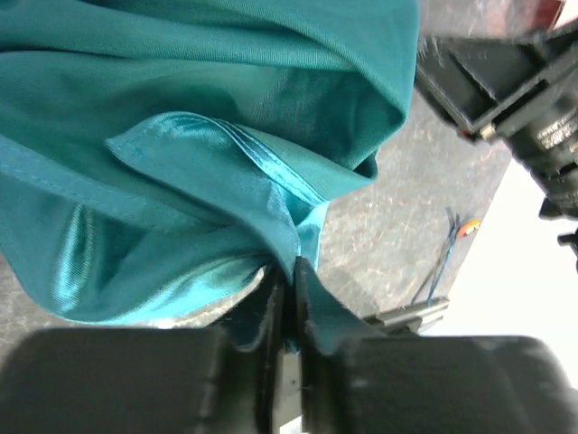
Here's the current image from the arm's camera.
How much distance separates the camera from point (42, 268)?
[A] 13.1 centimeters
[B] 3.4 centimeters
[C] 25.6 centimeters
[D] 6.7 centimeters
[A]
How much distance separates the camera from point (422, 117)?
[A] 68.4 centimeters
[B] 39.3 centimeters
[B]
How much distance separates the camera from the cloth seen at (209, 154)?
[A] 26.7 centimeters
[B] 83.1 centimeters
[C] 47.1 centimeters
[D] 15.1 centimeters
[D]
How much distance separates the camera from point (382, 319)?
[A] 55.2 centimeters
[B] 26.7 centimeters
[A]
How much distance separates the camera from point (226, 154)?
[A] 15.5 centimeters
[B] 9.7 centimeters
[A]
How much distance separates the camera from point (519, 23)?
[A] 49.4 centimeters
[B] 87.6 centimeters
[A]
